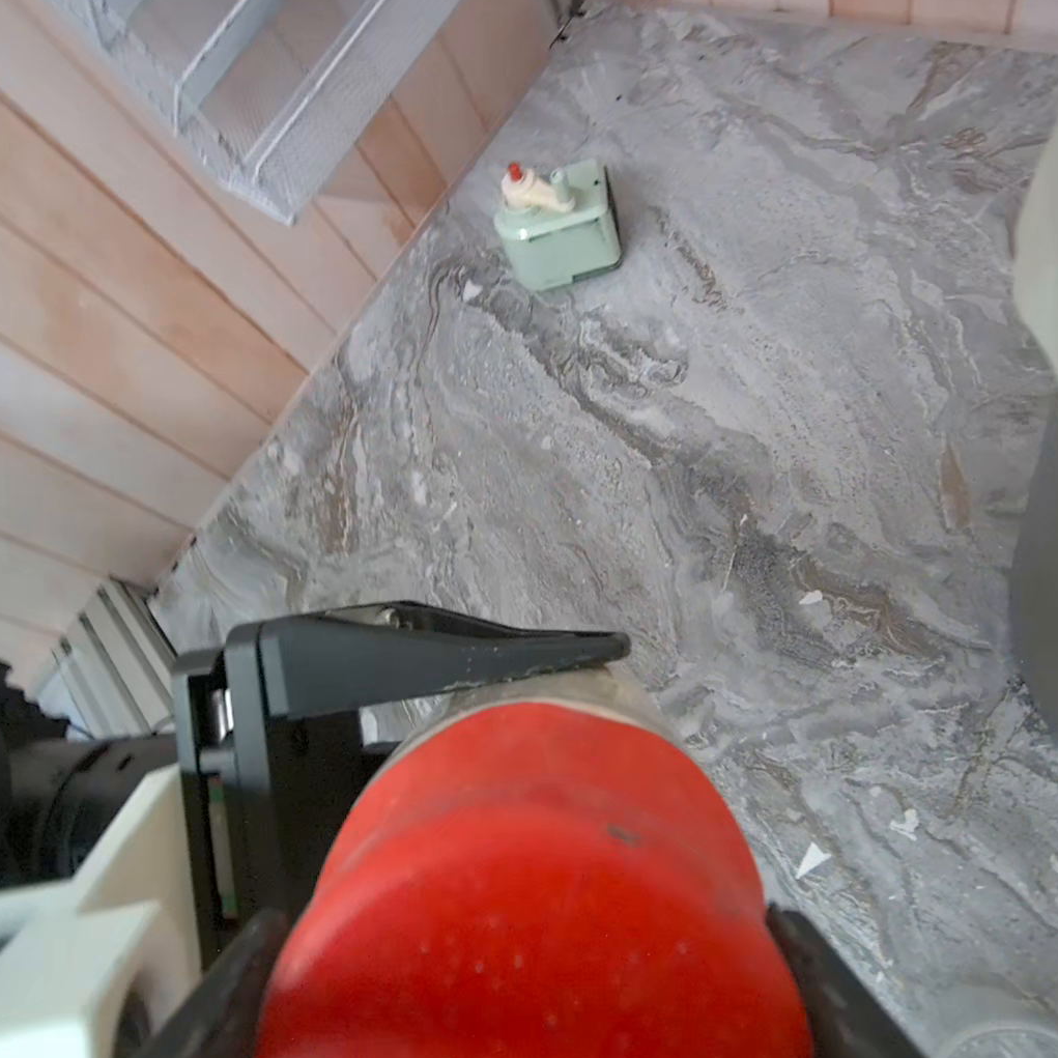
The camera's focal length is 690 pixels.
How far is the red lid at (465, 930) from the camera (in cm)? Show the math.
True size ~ 5.2 cm
Opposite edges: (293, 930), (767, 930)
Apparent size = 767 - 293 = 474 px
Depth = focal length * true size / apparent size = 690 * 5.2 / 474 = 7.6 cm
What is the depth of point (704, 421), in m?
0.473
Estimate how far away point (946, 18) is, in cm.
50.6
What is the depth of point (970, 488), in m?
0.387
